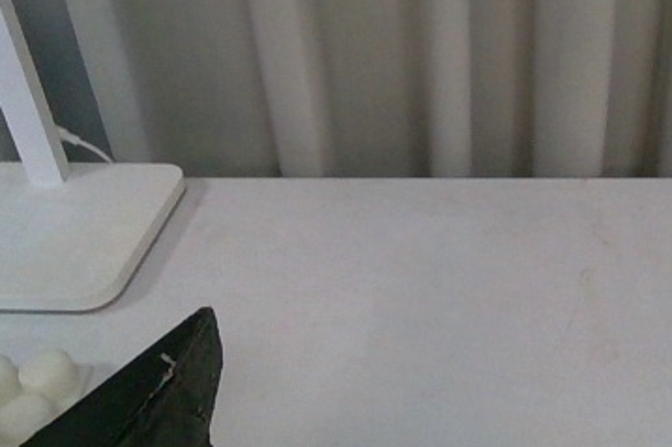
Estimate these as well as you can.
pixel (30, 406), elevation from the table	26 mm
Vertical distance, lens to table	306 mm
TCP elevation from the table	238 mm
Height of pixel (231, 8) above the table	127 mm
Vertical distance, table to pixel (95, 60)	94 mm
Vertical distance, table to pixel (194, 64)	79 mm
